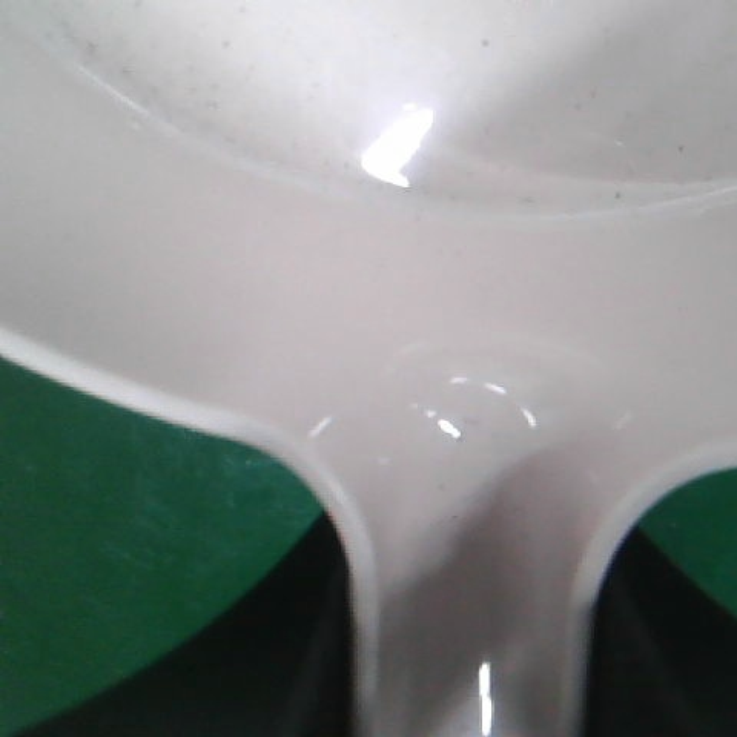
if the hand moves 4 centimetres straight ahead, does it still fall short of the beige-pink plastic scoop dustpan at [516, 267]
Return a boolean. false
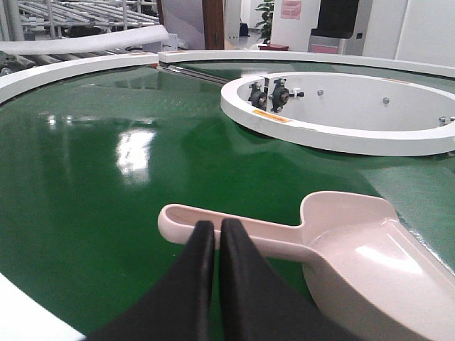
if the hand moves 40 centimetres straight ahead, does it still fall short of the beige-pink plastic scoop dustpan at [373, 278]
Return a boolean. false
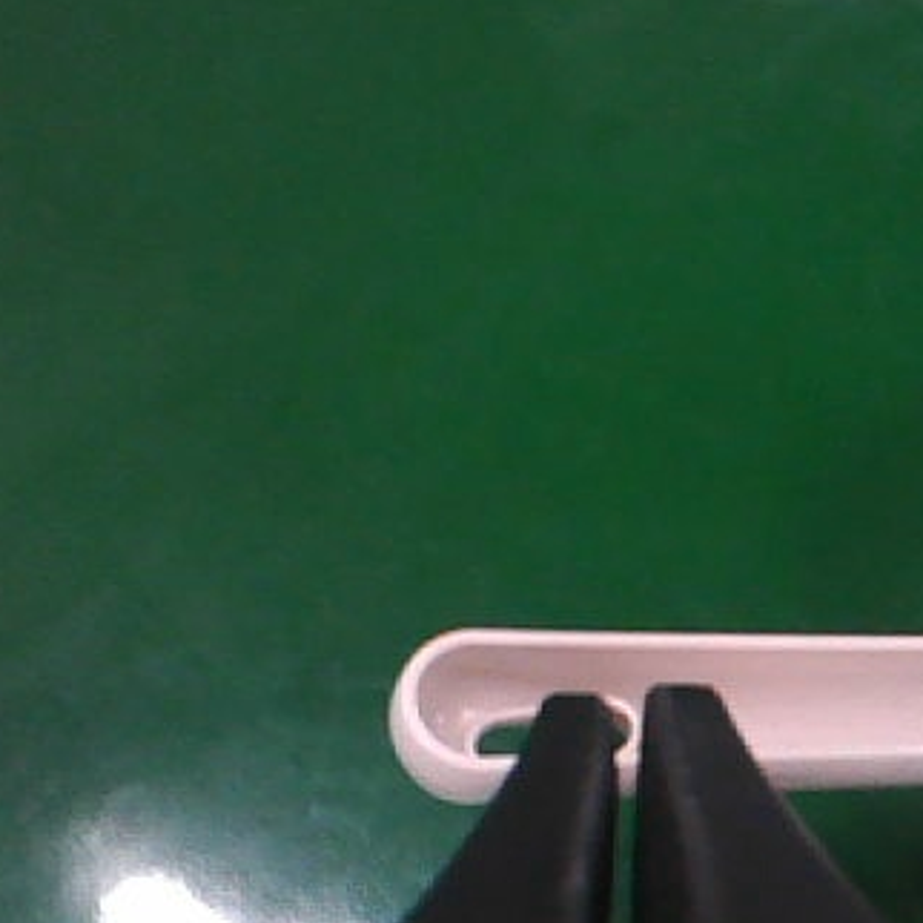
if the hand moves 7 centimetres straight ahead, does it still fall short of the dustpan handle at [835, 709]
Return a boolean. true
